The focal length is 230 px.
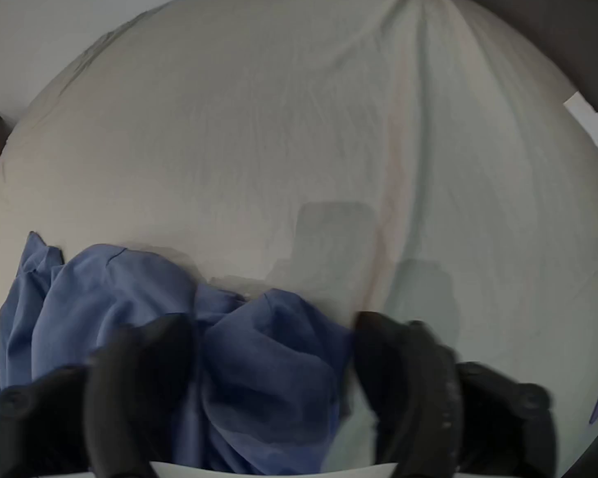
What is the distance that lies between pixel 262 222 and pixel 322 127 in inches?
3.17

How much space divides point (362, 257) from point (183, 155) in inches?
6.03

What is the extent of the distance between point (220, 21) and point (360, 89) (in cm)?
30.1

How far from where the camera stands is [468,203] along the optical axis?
12.3 centimetres

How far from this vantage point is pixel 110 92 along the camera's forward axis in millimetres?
231

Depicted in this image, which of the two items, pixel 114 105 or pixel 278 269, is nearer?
pixel 278 269

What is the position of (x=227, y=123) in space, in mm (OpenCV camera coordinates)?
(-57, -94, 166)

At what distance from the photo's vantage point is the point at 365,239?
12.7 centimetres

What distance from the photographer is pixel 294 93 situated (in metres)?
0.167

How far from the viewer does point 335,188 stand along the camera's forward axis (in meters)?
0.138

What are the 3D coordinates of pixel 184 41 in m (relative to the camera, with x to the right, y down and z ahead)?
(-0.173, -0.303, 0.240)

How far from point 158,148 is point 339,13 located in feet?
0.975

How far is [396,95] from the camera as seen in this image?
15.4 cm

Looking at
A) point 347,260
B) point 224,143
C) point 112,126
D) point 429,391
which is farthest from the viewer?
point 112,126

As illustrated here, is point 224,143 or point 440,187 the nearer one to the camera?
point 440,187

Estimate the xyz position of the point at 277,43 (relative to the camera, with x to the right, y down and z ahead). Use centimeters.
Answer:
(-2.0, -21.8, 19.8)

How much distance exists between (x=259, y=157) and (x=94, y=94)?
0.398 meters

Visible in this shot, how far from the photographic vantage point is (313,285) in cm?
12.3

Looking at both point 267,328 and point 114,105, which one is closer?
point 267,328

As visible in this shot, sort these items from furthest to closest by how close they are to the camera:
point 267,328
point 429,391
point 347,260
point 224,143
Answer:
point 224,143, point 347,260, point 267,328, point 429,391

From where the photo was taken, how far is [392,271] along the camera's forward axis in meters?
0.120

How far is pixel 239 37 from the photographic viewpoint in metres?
0.215

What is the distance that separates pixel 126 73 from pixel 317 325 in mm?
451
